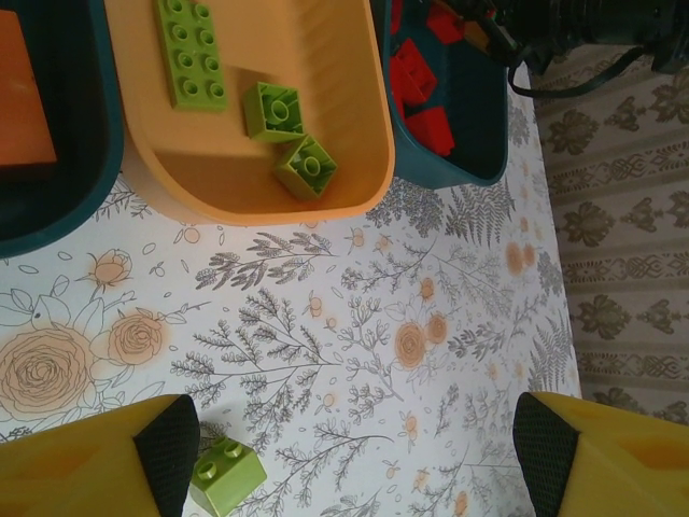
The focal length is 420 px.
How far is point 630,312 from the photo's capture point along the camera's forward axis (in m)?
0.597

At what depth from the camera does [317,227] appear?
311 millimetres

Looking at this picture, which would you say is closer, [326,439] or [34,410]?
[34,410]

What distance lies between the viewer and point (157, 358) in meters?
0.227

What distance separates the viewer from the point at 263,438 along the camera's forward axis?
0.863ft

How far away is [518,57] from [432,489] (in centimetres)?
36.6

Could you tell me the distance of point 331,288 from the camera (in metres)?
0.313

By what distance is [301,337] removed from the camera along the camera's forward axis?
291 millimetres

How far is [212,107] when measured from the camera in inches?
9.97

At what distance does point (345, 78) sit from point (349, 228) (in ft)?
0.360

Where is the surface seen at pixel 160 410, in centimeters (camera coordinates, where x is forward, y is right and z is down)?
(8.1, -3.6, 2.9)

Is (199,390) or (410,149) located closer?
(199,390)

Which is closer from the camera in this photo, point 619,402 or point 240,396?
point 240,396

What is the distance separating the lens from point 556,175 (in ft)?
2.139

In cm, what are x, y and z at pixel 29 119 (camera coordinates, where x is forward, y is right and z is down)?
(17.2, -13.2, -5.8)

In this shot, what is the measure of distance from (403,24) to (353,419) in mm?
364

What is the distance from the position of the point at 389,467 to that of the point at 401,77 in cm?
32.6

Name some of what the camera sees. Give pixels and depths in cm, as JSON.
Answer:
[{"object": "orange plastic bin", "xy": [350, 109], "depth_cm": 28.9}]
